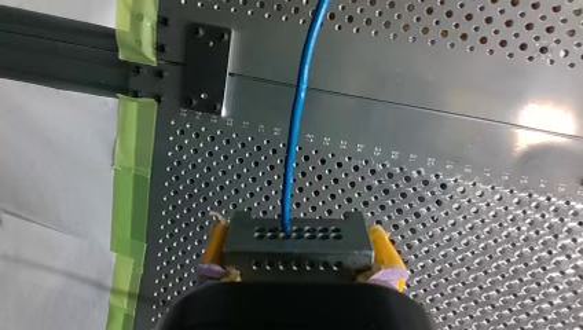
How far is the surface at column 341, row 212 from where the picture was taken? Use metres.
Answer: About 0.500 metres.
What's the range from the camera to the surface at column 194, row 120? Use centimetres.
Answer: About 50.7 centimetres.
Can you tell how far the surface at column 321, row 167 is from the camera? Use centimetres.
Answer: About 49.2 centimetres.
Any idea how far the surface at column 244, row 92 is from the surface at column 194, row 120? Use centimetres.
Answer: About 7.2 centimetres.
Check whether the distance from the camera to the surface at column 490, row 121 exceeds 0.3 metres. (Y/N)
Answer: Y.
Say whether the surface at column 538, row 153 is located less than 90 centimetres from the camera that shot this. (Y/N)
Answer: Y.
